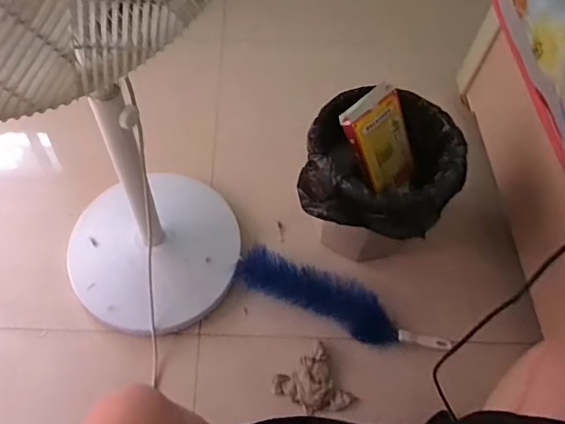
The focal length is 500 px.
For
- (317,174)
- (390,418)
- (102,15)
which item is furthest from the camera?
(390,418)

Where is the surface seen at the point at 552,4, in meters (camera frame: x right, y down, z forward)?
(0.412, -0.319, 0.765)

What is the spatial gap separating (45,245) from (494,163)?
1.033m

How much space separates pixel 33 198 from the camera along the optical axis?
3.652ft

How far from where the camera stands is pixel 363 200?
811mm

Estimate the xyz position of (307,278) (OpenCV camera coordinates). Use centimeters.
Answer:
(4.7, 12.8, 100.2)

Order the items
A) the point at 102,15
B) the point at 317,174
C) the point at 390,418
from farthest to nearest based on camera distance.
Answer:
the point at 390,418
the point at 317,174
the point at 102,15

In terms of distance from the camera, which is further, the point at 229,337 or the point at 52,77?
the point at 229,337

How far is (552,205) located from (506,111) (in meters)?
0.297

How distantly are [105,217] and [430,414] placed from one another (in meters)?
0.702

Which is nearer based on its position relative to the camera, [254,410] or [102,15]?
[102,15]

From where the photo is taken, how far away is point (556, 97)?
758 mm

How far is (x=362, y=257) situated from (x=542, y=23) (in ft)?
1.774

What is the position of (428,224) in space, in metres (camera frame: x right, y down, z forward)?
(0.234, 0.017, 0.829)

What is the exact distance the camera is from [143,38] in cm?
38.6

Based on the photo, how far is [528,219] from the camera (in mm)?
1085

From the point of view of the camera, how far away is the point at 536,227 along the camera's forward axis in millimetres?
1060

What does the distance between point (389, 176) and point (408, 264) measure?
0.610 ft

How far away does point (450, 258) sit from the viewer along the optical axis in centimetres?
102.2

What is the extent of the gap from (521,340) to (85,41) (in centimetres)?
91.0

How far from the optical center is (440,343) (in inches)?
39.02

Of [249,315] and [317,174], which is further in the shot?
[249,315]

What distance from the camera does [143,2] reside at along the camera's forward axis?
356mm
